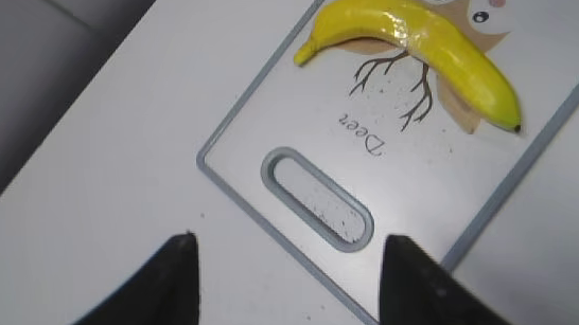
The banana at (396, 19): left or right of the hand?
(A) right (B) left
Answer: A
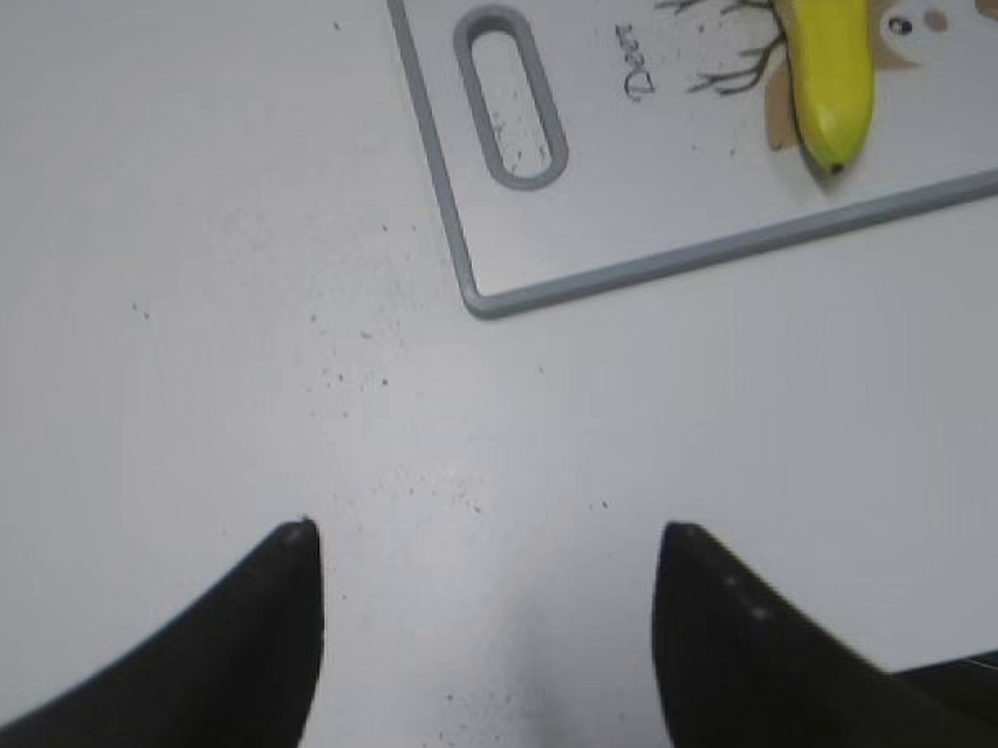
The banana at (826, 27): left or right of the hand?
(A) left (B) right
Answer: B
